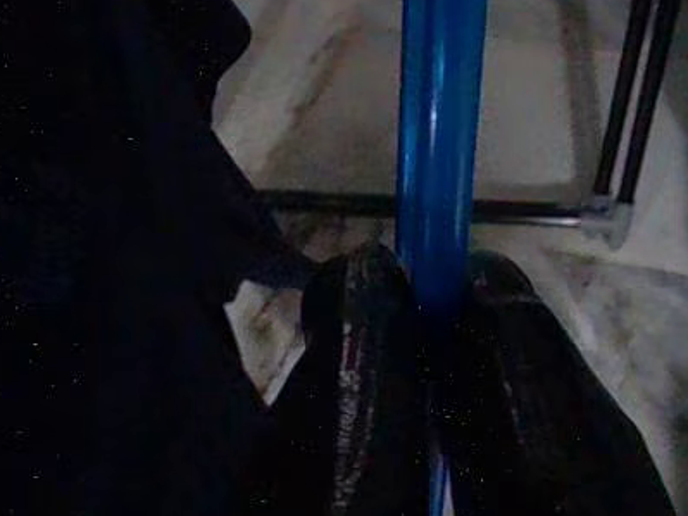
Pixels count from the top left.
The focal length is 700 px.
Input: The surface at (645,480) — depth (cm)?
Output: Somewhere near 6.1 centimeters.
Input: Along the optical axis, what's the offset from the surface at (478,304) to the surface at (288,156) (cm)?
Output: The surface at (288,156) is 82.9 centimeters farther back.
Input: Please report the distance between the lens and the surface at (544,218). Use cm.
Output: The camera is 79.9 centimeters from the surface at (544,218).
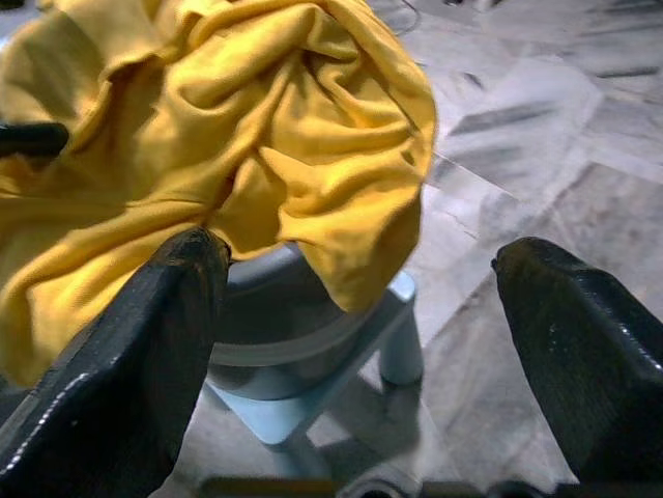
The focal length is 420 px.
Input: The garment at pixel (259,123) — depth (cm)?
Output: Somewhere near 26.1 centimeters.
Input: Along the optical axis, what's the offset from the surface at (184,104) to the surface at (439,349) (cm)?
Output: The surface at (439,349) is 57.7 centimeters farther back.
Input: Please report the distance between the lens and the surface at (86,185). Use cm.
Output: The camera is 24.9 centimeters from the surface at (86,185).
